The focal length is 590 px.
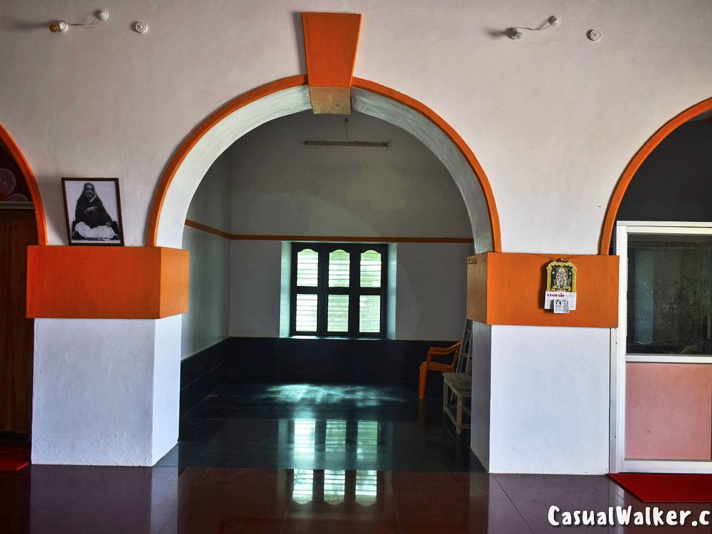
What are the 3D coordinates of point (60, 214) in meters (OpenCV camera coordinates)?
(-2.29, -0.40, 4.58)

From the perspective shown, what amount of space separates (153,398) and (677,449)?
4.16 metres

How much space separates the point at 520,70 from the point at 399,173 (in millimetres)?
4198

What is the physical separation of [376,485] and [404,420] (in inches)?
81.3

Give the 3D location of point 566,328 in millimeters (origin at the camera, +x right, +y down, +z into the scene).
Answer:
(1640, 479, 4636)

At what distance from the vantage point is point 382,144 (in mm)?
8668

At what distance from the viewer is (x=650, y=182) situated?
20.1ft

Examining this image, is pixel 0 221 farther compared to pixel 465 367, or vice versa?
pixel 465 367

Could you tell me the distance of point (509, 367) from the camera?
4628mm

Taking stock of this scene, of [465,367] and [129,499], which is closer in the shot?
[129,499]

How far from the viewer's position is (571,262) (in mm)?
4597

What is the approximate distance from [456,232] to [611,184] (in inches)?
164

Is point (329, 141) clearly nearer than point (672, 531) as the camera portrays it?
No

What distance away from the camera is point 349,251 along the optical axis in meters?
9.12

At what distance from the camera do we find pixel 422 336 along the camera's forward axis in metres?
8.74

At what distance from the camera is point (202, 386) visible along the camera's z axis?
7074mm

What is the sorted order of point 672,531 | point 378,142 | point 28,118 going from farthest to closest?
point 378,142 → point 28,118 → point 672,531

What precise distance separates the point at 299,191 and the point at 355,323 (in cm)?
219

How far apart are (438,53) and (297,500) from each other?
11.2 feet

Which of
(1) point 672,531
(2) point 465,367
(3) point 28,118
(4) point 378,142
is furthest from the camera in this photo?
(4) point 378,142

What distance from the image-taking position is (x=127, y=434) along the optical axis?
4.56 meters

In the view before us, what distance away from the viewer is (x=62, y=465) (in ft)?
14.9

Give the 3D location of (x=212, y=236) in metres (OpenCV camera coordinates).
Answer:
(-1.86, -0.40, 7.66)
